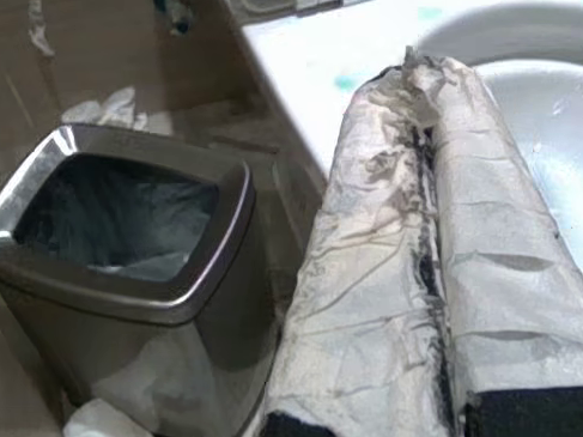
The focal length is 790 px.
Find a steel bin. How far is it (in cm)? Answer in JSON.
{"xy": [119, 279], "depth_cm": 64.1}
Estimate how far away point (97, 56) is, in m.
1.075
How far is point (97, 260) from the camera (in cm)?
82.4
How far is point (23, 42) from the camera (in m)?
1.019
